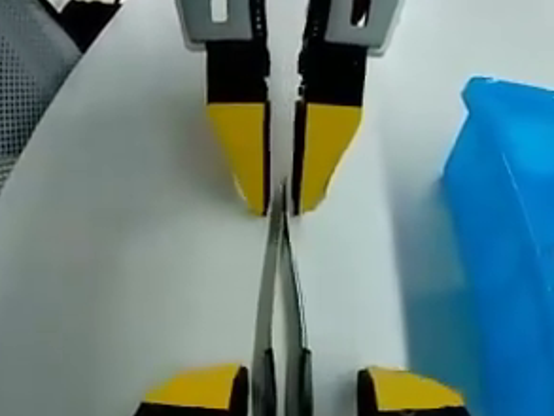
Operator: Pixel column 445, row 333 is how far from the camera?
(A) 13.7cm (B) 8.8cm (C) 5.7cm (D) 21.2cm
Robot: (A)
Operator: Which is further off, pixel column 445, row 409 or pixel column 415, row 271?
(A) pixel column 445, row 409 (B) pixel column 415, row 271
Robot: (B)
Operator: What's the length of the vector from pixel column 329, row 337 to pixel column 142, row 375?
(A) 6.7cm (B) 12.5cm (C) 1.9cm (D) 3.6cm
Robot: (A)
